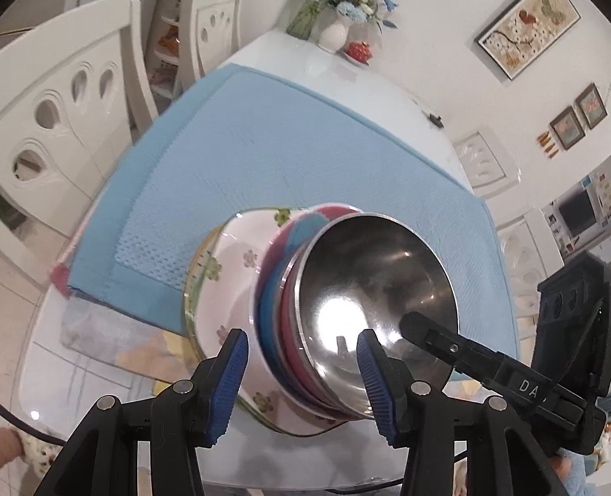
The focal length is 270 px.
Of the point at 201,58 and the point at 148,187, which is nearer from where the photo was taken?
the point at 148,187

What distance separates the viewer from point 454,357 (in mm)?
112

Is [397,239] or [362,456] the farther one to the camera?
[362,456]

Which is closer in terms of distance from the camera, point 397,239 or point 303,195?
point 397,239

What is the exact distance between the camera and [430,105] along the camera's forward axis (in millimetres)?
1025

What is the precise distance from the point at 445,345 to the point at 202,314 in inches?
5.83

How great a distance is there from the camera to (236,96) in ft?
1.220

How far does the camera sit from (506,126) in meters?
0.987

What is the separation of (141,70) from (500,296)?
0.812m

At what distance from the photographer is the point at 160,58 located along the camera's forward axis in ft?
2.601

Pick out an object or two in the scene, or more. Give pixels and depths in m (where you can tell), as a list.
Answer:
- steel bowl [374,281]: 0.170 m
- small red pot [358,51]: 0.811 m
- blue mat [259,139]: 0.345 m
- blue bowl [265,311]
- white floral bowl [237,289]: 0.201 m
- magenta bowl [292,325]

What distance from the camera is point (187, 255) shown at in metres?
0.224

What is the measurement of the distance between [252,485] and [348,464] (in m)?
0.098

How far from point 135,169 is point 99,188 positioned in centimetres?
13.7

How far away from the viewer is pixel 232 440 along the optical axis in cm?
17.3

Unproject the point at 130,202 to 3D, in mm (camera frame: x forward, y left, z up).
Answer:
(218, 166, 47)

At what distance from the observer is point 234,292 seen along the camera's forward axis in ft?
0.649

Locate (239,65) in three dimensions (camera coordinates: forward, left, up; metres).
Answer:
(0.432, 0.126, 0.359)
